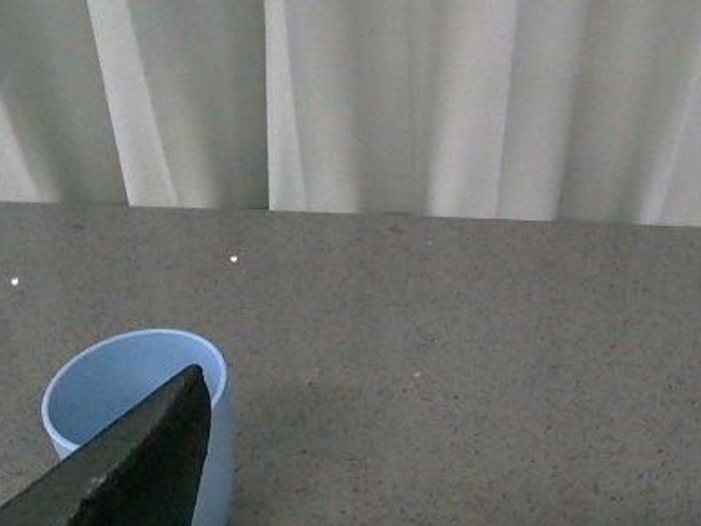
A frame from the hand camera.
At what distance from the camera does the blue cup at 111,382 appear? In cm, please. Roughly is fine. 38 centimeters
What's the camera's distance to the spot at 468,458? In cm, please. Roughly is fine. 43 centimeters
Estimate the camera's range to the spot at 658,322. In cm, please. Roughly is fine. 53 centimeters
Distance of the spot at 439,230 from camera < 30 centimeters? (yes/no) No
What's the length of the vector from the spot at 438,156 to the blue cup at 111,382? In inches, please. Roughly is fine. 14 inches
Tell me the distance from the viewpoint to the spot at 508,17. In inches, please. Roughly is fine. 21 inches
